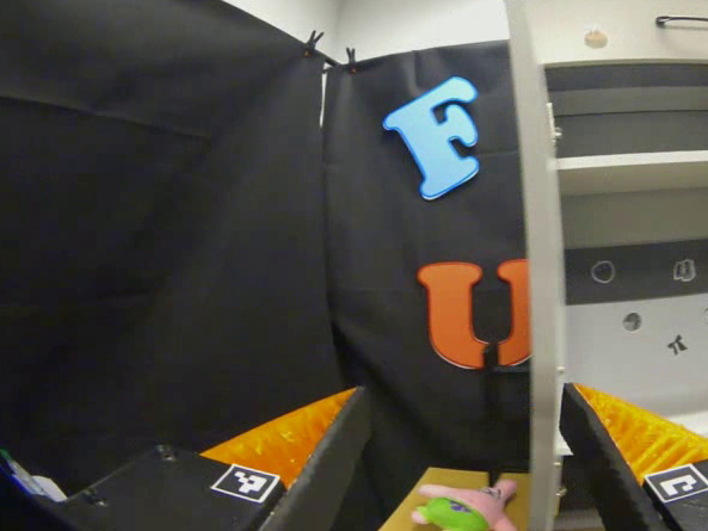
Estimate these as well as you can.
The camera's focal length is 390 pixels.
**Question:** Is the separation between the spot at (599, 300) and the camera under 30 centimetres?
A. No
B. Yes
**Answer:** A

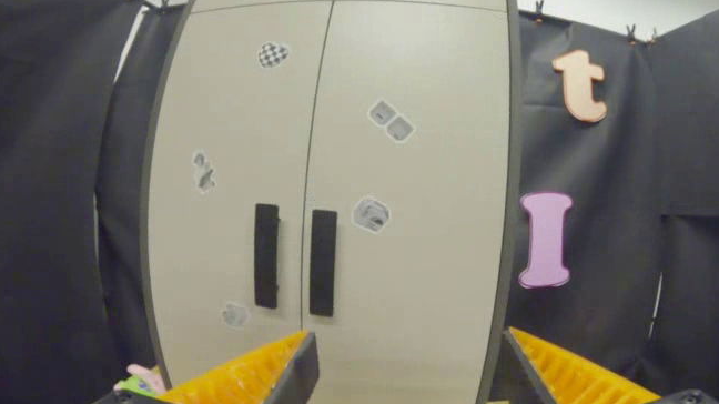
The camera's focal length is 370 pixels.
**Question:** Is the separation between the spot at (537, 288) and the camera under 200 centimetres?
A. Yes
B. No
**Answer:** A

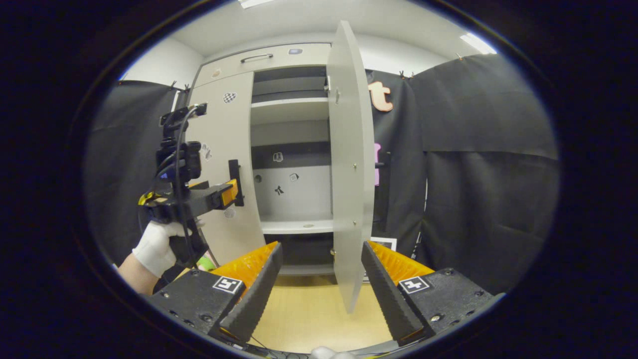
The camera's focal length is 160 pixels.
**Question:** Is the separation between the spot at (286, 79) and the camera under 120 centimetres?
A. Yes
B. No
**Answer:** A

